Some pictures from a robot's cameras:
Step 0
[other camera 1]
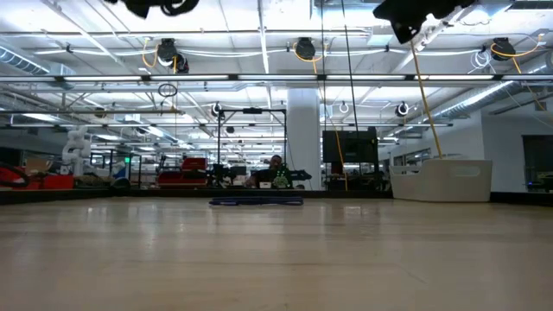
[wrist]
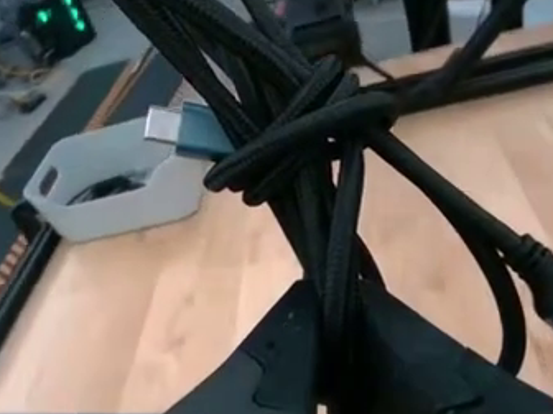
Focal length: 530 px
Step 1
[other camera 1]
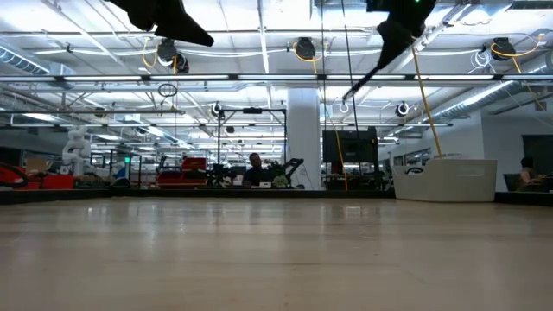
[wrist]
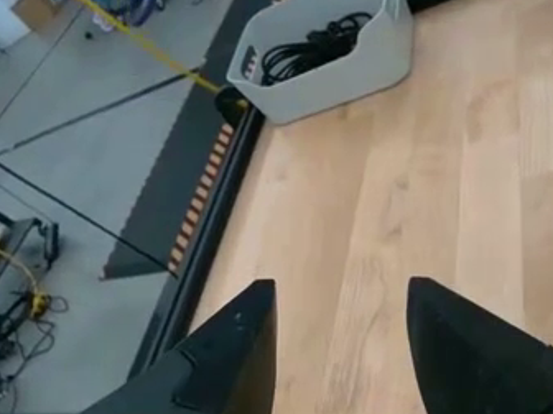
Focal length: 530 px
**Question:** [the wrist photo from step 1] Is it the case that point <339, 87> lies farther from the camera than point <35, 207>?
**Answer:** no

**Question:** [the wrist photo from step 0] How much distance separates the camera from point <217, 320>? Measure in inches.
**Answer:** approx. 19.0 inches

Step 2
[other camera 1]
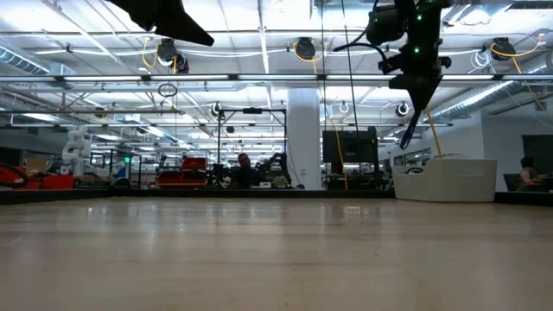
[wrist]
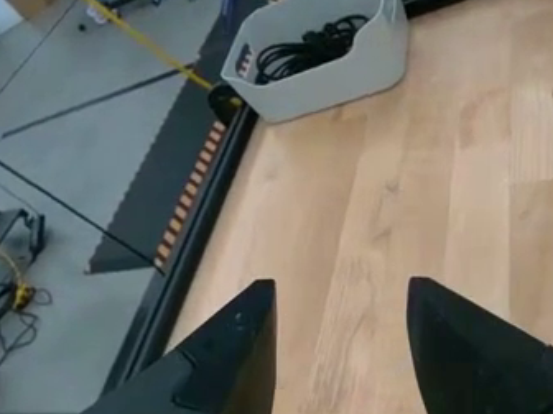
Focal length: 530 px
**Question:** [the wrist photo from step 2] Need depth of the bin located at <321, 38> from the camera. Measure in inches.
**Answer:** approx. 23.8 inches

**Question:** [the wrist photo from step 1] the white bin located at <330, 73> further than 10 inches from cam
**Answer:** yes

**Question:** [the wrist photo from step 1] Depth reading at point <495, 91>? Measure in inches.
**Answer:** approx. 18.4 inches

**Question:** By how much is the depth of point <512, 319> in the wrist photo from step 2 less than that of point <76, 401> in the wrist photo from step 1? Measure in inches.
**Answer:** 59.6 inches

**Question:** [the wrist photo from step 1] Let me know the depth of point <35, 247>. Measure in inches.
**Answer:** approx. 99.2 inches

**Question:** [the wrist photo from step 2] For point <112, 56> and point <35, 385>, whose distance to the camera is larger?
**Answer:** point <112, 56>

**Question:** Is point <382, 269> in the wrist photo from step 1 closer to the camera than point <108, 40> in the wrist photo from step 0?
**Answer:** yes

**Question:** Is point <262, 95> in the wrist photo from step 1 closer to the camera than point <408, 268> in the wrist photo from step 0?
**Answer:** no

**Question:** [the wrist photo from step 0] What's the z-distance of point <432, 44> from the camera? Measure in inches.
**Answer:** approx. 37.2 inches

